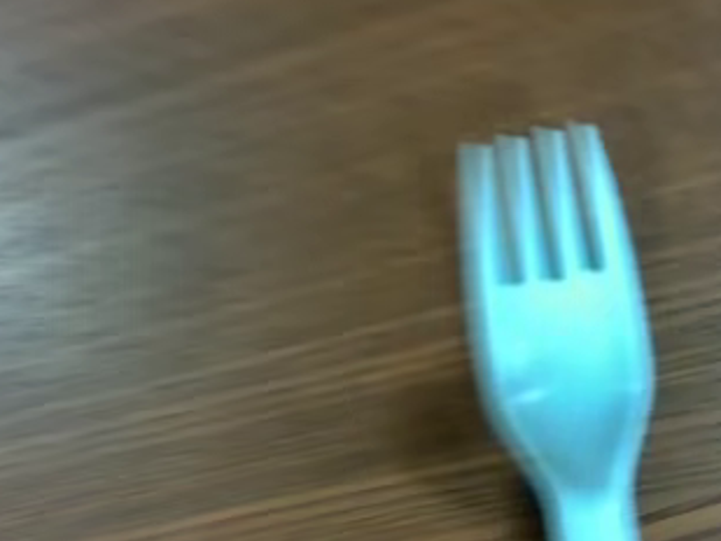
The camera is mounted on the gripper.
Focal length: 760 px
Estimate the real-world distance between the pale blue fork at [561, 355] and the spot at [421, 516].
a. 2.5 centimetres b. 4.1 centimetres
b

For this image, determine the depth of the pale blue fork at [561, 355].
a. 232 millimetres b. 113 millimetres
b

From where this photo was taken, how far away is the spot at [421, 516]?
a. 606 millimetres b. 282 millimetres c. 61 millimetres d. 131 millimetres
d

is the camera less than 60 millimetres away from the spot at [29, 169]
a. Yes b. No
b

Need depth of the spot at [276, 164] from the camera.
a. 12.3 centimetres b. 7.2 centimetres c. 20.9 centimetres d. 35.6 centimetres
a

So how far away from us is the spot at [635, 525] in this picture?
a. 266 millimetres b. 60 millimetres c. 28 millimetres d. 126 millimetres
d

